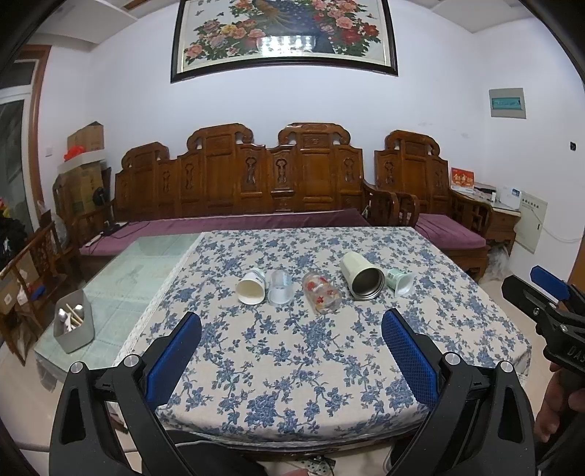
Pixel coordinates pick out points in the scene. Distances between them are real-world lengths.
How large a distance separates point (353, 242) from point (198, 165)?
1312 millimetres

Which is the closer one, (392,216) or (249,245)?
(249,245)

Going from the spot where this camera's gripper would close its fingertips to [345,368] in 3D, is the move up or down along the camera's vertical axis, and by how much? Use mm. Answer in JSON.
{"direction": "down", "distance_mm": 180}

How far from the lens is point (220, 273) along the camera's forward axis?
2.152 feet

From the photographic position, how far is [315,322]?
0.471m

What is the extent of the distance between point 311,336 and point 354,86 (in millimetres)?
1716

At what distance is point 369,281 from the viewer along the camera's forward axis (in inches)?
21.58

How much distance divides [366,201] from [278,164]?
670 mm

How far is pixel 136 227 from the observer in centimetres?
142.3

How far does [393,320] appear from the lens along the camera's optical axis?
99 mm

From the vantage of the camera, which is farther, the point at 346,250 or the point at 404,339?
the point at 346,250

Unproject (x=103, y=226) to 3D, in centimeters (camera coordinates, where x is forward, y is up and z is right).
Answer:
(138.2, 18.6, -157.6)

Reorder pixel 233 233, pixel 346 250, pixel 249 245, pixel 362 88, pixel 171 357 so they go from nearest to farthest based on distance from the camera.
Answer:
1. pixel 171 357
2. pixel 346 250
3. pixel 249 245
4. pixel 233 233
5. pixel 362 88

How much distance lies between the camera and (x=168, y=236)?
37.30 inches

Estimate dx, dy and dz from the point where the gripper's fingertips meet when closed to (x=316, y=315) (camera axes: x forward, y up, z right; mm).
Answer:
(361, -115, 55)

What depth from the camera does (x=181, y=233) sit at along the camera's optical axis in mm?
1284

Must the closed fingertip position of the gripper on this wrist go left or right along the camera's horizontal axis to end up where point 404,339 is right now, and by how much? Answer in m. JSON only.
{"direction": "right", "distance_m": 0.051}

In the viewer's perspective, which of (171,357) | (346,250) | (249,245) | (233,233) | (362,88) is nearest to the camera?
(171,357)

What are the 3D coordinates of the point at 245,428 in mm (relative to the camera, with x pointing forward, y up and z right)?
(255, -271, -70)

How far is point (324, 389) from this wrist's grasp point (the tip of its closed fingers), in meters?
0.280

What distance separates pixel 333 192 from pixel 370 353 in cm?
133.1

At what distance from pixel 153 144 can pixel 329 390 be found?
199.2 centimetres

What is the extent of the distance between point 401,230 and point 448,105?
1494 mm

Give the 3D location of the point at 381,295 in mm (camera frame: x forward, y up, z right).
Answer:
(540, -120, 232)

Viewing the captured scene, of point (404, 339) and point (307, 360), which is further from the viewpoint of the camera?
point (307, 360)

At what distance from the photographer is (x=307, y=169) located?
5.017ft

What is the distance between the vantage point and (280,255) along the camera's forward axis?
756 millimetres
